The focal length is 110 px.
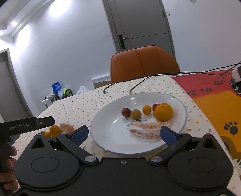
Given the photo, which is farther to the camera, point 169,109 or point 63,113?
point 63,113

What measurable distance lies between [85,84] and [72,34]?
0.91m

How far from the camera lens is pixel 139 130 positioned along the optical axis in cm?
21.2

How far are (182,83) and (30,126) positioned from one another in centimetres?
48.8

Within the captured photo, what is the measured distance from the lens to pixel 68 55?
1.67 meters

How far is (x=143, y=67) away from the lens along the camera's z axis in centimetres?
73.4

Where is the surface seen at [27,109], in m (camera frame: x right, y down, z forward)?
(-2.374, 0.246, 2.008)

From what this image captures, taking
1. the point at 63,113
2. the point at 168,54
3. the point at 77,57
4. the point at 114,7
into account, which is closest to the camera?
the point at 63,113

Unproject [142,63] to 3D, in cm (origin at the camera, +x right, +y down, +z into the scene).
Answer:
(12.7, -24.5, 73.0)

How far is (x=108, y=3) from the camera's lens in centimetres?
125.7

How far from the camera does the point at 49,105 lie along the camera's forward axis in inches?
78.25

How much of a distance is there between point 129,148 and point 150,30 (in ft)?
5.67

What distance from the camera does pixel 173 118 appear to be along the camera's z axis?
0.732 ft

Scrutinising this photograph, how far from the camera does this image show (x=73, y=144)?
6.9cm

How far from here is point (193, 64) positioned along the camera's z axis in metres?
1.09

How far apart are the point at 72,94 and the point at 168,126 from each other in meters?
2.07

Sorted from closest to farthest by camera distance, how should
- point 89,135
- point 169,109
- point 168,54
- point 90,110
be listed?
1. point 169,109
2. point 89,135
3. point 90,110
4. point 168,54

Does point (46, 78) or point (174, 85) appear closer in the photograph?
point (174, 85)

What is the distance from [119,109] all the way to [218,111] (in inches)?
10.72

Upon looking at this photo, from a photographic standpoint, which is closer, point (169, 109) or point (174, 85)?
point (169, 109)

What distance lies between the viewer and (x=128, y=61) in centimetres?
69.0

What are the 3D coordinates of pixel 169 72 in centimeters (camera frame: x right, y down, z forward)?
(30.7, -18.6, 70.4)

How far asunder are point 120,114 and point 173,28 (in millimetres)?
1616
